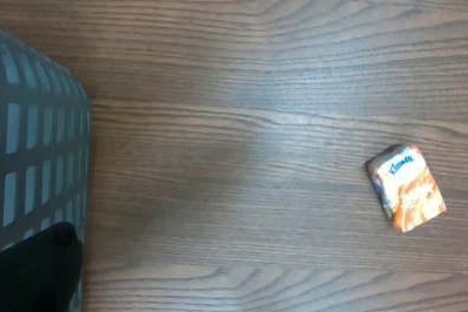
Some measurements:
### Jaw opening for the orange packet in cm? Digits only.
5.5

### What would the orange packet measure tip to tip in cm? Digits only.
7.8

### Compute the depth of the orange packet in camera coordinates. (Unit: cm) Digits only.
37.5

